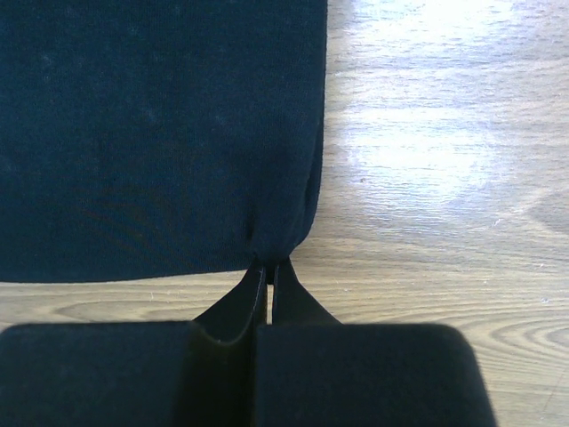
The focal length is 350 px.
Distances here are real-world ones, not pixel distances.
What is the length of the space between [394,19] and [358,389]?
0.111 meters

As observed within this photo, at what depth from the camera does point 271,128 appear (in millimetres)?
121

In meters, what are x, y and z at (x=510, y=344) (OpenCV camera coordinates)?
(0.112, 0.065, 0.173)

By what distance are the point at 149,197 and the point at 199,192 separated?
0.066ft

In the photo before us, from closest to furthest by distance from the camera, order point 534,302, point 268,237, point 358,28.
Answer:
1. point 358,28
2. point 268,237
3. point 534,302

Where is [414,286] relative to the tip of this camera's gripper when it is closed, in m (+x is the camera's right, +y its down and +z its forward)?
(0.064, 0.012, 0.008)

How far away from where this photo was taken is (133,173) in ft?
0.429

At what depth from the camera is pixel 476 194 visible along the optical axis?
0.440ft

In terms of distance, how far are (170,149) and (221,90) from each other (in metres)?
0.029

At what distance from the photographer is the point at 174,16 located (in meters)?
0.105

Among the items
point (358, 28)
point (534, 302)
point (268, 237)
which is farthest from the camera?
point (534, 302)

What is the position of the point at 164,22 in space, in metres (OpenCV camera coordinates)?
(-0.037, -0.059, 0.106)

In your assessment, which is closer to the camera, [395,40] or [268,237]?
[395,40]

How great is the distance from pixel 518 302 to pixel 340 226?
9.4cm

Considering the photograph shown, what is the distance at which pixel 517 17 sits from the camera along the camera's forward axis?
0.345ft

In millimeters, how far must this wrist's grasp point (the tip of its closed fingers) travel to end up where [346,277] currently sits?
34

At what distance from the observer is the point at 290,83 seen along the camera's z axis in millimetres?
114

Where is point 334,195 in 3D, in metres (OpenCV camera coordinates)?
(0.019, -0.008, 0.137)

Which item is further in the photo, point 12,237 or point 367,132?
point 12,237

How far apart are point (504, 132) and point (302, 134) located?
0.235ft

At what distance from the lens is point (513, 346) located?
17.4cm

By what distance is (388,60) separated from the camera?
0.113 meters

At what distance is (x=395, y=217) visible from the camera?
141 millimetres

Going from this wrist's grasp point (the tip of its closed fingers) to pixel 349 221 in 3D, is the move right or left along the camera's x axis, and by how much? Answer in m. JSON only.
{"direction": "right", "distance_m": 0.032}

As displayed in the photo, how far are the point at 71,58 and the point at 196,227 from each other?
0.071 m

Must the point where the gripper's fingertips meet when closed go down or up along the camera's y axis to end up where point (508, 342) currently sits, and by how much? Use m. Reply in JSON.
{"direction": "down", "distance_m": 0.044}
